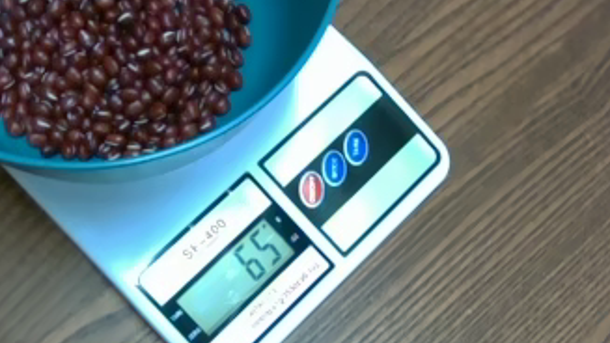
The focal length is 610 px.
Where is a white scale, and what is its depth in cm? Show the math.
Pixel: (226, 241)
Edges: (116, 284), (362, 57)
Size in the image = √((362 − 116)² + (284 − 57)²) = 335 px
Real size ≈ 15.1 cm
Depth = focal length × real size ÷ size in the image = 610 × 15.1 ÷ 335 = 27.5 cm
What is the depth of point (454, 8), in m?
0.309
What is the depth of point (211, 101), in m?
0.244
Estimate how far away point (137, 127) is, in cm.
23.8
